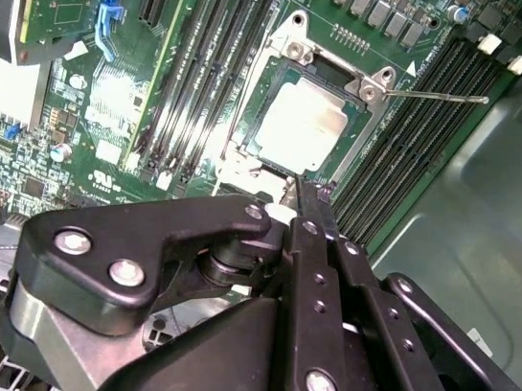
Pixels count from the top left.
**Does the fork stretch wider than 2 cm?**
fork not visible

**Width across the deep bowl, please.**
not found

